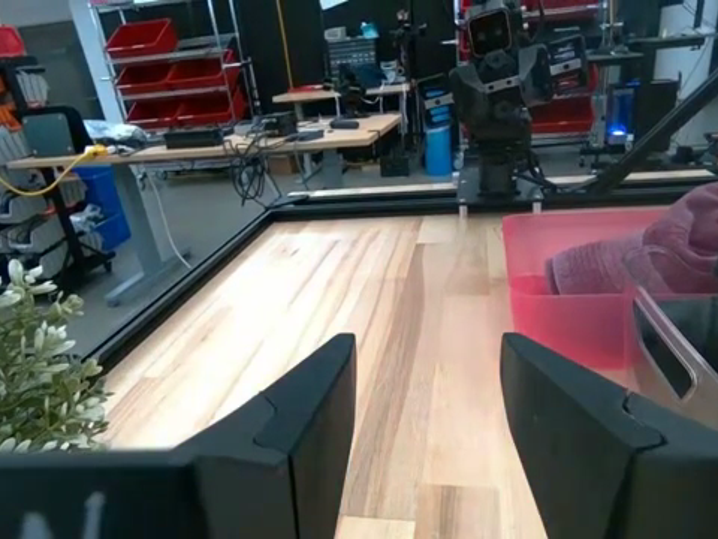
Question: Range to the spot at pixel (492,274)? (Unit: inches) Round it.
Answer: 21

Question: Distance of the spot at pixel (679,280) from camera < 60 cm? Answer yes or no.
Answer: yes

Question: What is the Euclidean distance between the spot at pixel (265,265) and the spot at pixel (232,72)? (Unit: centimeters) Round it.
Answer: 488

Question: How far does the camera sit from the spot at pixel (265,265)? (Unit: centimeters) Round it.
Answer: 66

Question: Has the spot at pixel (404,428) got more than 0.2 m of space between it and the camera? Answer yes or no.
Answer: yes

